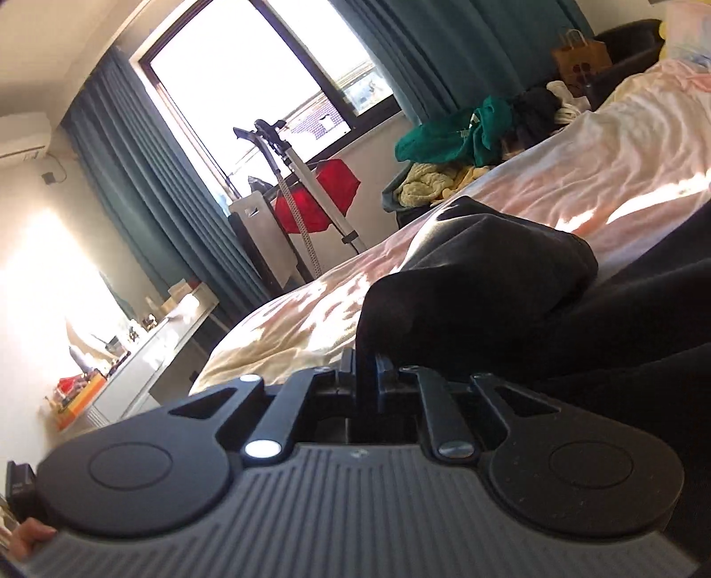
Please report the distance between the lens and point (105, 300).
1.50 m
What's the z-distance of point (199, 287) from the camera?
1.90 m
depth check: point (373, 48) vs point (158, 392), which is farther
point (158, 392)
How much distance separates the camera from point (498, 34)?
1.24 m
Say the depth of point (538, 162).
0.48 m
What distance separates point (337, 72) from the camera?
1.62 m
